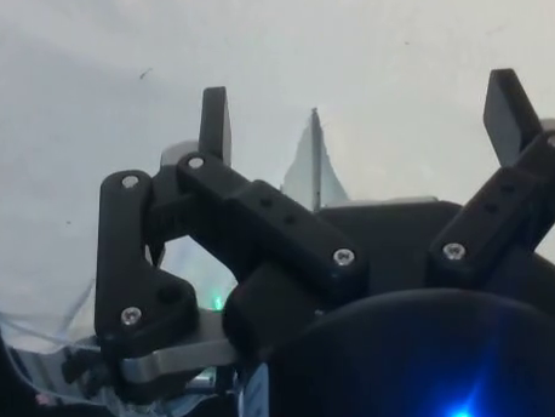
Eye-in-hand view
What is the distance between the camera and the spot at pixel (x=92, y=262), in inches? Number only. 32.0
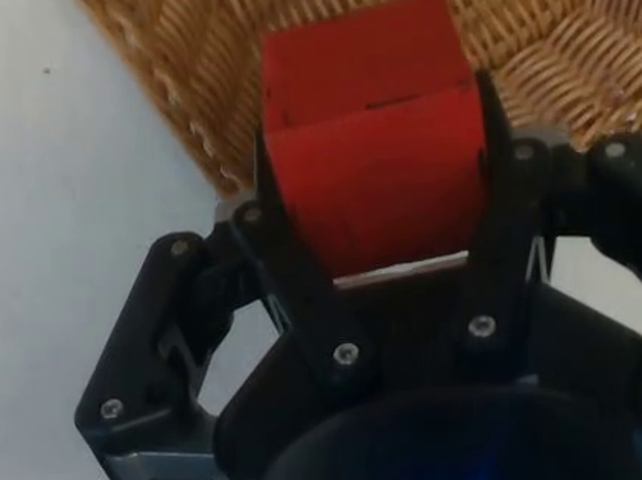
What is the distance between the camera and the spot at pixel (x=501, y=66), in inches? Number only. 15.7
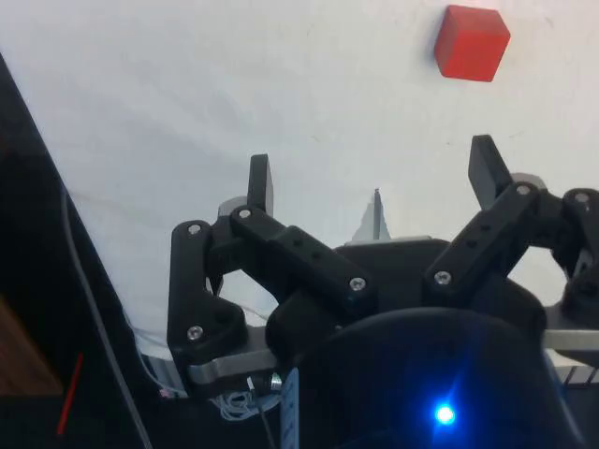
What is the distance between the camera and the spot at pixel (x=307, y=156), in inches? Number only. 26.1
